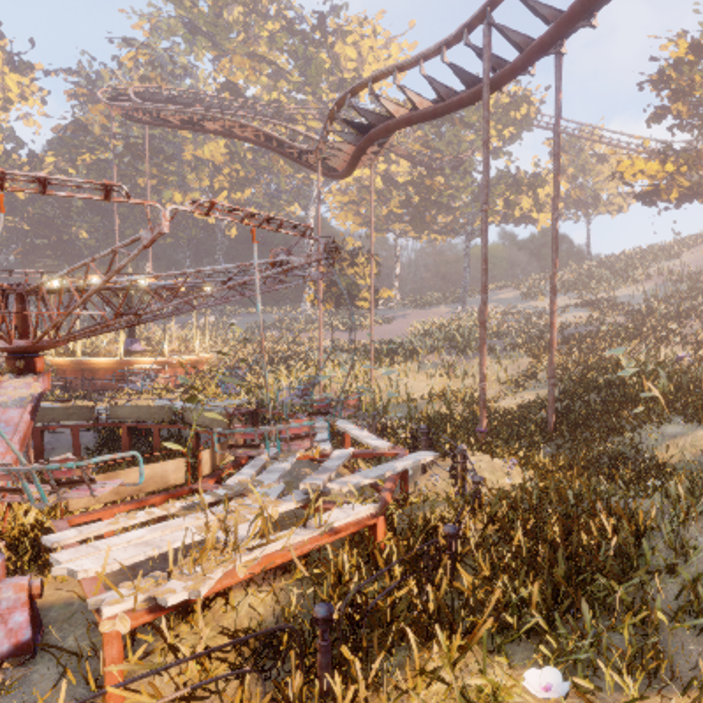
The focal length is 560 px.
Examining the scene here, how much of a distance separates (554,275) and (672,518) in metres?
8.19

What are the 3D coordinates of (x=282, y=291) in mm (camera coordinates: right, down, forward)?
(-7711, -6833, 65138)

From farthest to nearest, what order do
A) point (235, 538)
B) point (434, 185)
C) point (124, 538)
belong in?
point (434, 185) > point (124, 538) > point (235, 538)

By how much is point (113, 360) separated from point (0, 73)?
60438mm

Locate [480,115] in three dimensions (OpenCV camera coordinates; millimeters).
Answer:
(10825, -19671, 47175)

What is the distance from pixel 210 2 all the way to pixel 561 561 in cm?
7596

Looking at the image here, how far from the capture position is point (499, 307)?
2019 inches

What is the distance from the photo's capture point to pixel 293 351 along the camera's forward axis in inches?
1419

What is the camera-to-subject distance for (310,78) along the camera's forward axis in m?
58.0

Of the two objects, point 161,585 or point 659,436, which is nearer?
point 161,585

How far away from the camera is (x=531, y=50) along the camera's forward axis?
12.3 metres

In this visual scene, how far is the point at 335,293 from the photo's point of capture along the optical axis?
131 feet

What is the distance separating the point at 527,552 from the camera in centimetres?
584

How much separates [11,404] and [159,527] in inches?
142

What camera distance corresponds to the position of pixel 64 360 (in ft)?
86.4

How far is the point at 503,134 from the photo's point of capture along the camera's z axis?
2036 inches

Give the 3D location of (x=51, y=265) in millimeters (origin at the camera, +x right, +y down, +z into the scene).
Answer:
(-35277, -10181, 68713)

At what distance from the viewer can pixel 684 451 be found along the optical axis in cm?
1072

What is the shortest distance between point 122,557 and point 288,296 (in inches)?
2441

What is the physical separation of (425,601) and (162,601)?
7.71ft

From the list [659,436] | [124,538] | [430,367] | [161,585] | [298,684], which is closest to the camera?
[298,684]

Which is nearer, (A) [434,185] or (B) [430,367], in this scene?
(B) [430,367]

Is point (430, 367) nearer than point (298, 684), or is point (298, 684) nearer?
point (298, 684)
